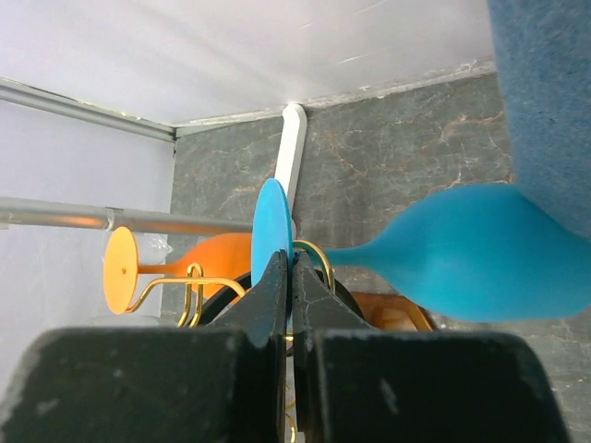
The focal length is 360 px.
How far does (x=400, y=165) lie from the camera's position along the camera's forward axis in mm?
419

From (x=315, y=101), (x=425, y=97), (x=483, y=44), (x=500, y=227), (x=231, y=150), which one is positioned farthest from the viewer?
(x=231, y=150)

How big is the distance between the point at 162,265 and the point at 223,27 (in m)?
0.23

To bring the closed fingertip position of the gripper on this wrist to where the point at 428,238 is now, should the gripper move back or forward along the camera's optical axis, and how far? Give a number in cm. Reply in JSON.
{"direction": "forward", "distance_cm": 2.0}

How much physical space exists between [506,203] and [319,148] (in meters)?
0.36

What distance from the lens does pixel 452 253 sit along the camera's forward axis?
165mm

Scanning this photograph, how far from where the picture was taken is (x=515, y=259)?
6.33 inches

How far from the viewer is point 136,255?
0.940ft

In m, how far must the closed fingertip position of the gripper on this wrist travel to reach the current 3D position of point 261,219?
0.04

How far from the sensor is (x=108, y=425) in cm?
2.9

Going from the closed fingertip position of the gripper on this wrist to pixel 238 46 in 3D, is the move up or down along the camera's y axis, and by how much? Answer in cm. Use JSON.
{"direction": "up", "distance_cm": 20.1}

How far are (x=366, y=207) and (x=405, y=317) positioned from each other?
138mm

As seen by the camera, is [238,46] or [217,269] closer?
[217,269]

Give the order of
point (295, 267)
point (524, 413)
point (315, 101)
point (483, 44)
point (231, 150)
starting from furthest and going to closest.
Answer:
point (231, 150), point (315, 101), point (483, 44), point (295, 267), point (524, 413)

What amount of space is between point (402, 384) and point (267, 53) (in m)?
0.40

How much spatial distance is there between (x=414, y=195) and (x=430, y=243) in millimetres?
249

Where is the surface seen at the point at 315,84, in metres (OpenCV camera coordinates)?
(0.025, -0.170, 0.441)

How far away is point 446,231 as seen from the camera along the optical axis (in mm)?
168

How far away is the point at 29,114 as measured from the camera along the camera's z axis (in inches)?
26.35

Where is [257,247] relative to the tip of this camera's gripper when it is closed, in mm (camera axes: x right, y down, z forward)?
(-18, -4, 39)

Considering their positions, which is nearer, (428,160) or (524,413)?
(524,413)

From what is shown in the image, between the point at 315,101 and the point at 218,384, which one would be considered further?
the point at 315,101

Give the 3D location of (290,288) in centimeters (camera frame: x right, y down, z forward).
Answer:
(-0.2, 2.0, 11.0)

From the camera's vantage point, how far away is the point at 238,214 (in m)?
0.62

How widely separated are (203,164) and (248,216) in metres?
0.19

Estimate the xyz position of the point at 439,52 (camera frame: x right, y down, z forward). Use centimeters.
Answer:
(13.6, -16.1, 33.7)

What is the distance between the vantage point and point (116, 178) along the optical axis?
2.591 feet
